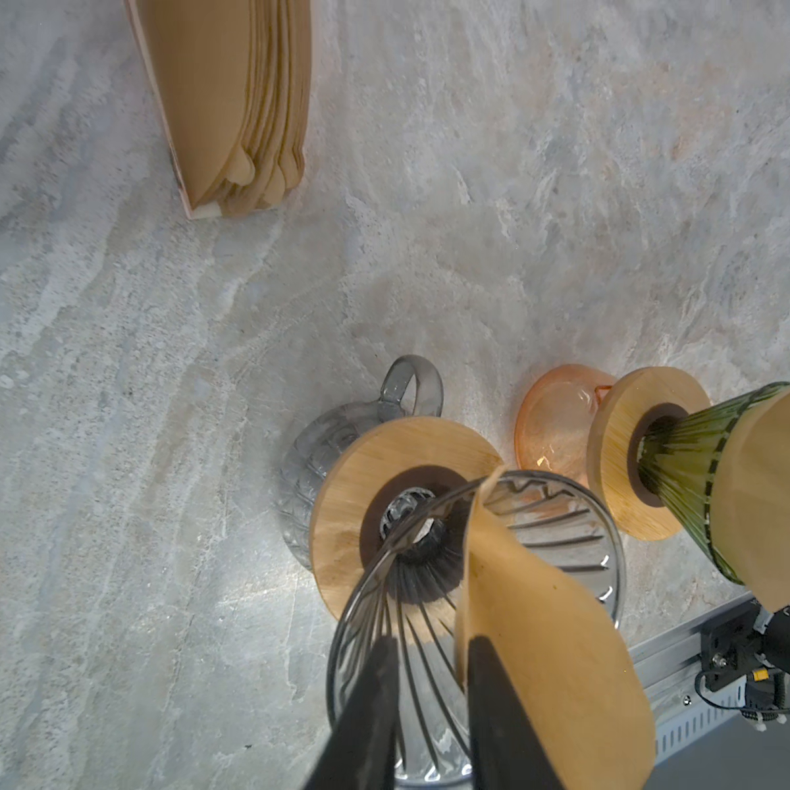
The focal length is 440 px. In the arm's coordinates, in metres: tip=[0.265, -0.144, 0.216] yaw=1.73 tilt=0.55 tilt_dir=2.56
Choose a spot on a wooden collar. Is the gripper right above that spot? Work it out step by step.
Wooden collar: pixel (362, 492)
Where the gripper would land: (339, 517)
Gap right in the image ≈ 0.009 m
Gap up in the image ≈ 0.009 m
Image right, in the arm's axes = (cos(yaw), sin(yaw)) = (cos(1.73), sin(1.73)) = (-0.159, 0.987)
Image up, in the arm's axes = (-sin(yaw), cos(yaw)) = (-0.987, -0.159)
Move = gap right · image right + gap up · image up = 0.009 · (-0.159, 0.987) + 0.009 · (-0.987, -0.159) = (-0.010, 0.007) m
Goal = tip + move = (0.265, -0.144) + (-0.010, 0.007) = (0.255, -0.137) m
Length of the move = √((-0.010)² + 0.007²) = 0.012 m
Lined up (within 0.02 m)? 0.012 < 0.02, so yes
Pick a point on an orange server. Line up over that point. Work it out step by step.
Orange server: pixel (554, 423)
Where the gripper would land: (339, 517)
Gap right in the image ≈ 0.185 m
Gap up in the image ≈ 0.019 m
Image right, in the arm's axes = (cos(yaw), sin(yaw)) = (cos(1.73), sin(1.73)) = (-0.159, 0.987)
Image up, in the arm's axes = (-sin(yaw), cos(yaw)) = (-0.987, -0.159)
Move = gap right · image right + gap up · image up = 0.185 · (-0.159, 0.987) + 0.019 · (-0.987, -0.159) = (-0.048, 0.180) m
Goal = tip + move = (0.265, -0.144) + (-0.048, 0.180) = (0.217, 0.036) m
Length of the move = √((-0.048)² + 0.180²) = 0.186 m
Lined up before moving (within 0.02 m)? 0.186 ≥ 0.02, so no
